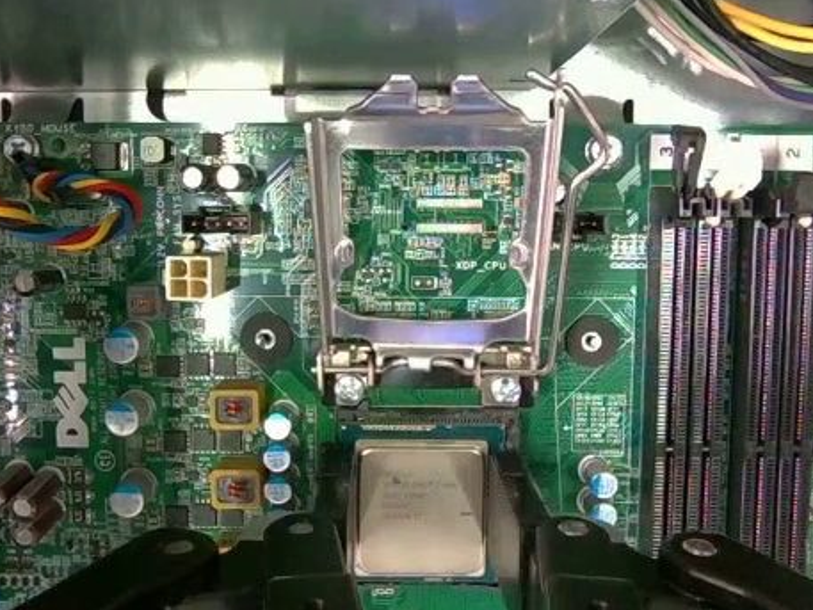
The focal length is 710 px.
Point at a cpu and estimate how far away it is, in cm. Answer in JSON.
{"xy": [420, 505], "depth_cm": 15.8}
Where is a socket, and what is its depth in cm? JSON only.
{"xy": [420, 425], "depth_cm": 16.0}
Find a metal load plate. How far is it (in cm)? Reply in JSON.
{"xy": [434, 128], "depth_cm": 13.3}
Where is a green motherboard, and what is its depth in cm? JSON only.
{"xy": [61, 347], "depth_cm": 16.4}
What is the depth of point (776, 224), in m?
0.153
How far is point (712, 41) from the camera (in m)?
0.145
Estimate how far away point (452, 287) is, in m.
0.161
